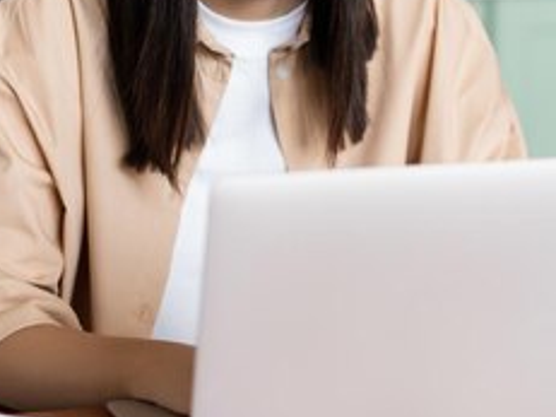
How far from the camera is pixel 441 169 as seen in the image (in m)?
1.26

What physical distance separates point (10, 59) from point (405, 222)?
67 cm

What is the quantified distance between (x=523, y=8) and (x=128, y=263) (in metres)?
1.57

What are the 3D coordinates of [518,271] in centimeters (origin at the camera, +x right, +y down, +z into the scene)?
(15, 4, 131)

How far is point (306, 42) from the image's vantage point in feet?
6.25

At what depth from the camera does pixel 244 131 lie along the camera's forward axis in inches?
75.1

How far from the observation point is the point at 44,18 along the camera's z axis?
186 cm

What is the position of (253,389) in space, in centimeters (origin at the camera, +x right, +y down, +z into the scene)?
(-1, 11, 129)

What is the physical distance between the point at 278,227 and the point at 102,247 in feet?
2.15

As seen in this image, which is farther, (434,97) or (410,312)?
(434,97)

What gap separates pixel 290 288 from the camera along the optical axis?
1263 mm

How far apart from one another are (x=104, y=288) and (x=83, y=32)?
0.23m

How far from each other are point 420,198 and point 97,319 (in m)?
0.70

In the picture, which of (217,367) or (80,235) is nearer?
(217,367)

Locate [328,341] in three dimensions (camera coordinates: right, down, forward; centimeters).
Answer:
(3, 8, 129)

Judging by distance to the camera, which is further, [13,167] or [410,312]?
[13,167]

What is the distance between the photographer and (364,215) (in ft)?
4.11

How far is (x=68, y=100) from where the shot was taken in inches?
73.0

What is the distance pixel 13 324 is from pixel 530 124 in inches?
68.9

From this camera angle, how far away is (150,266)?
189cm

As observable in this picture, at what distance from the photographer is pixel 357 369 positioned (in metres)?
1.31
